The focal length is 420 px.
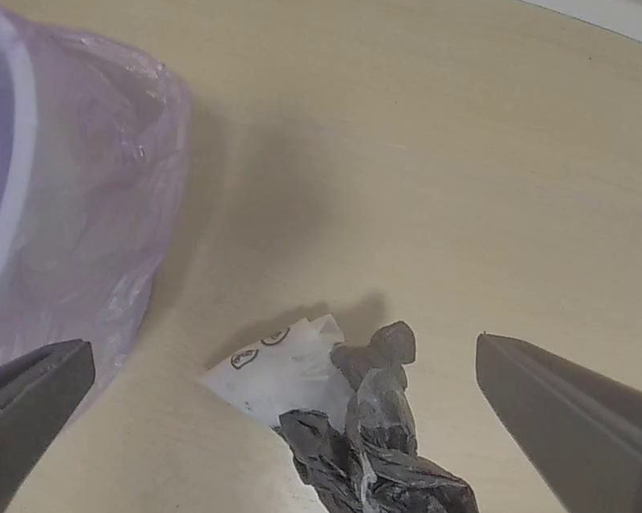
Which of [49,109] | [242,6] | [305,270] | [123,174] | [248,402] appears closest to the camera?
[49,109]

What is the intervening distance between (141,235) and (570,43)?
53.1 cm

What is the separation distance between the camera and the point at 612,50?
442 mm

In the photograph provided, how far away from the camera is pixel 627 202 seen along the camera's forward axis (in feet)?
1.324

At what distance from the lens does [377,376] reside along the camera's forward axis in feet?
0.873

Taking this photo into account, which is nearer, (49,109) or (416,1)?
(49,109)

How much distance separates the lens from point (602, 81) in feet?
1.412

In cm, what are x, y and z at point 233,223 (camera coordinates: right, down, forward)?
(-7.9, -2.9, 37.8)

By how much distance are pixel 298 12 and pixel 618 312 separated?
47.1 centimetres

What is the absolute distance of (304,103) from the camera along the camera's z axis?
1.326ft

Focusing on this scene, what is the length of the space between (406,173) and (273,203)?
0.130 metres

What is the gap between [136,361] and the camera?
0.347 meters

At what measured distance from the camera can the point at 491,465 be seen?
347 mm

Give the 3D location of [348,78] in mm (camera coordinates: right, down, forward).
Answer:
(33, -185, 412)

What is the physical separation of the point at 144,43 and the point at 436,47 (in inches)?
13.38

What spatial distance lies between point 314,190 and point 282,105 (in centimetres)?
9.8

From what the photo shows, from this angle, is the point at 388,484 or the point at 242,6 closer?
the point at 388,484

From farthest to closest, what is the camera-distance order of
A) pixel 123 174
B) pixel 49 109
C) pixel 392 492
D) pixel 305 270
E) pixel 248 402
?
pixel 305 270 > pixel 248 402 > pixel 392 492 > pixel 123 174 > pixel 49 109

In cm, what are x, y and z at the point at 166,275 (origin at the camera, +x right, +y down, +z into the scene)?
(-13.7, 2.1, 36.5)

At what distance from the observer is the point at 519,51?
0.430 metres

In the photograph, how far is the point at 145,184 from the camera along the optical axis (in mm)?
195

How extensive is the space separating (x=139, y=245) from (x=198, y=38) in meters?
0.321

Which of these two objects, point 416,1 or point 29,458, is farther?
point 416,1
